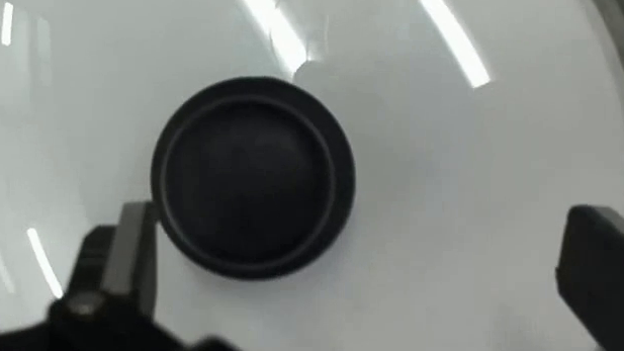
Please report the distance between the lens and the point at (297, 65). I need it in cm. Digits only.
24.8

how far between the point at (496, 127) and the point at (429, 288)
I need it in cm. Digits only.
5.6

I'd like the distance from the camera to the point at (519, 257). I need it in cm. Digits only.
24.7

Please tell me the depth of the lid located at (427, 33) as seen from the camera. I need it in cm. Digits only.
24.6

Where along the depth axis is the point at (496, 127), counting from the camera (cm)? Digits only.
24.6

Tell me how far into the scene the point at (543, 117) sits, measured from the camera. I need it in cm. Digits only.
24.5

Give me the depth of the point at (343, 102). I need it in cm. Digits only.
24.8

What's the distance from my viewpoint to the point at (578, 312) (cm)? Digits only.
16.4

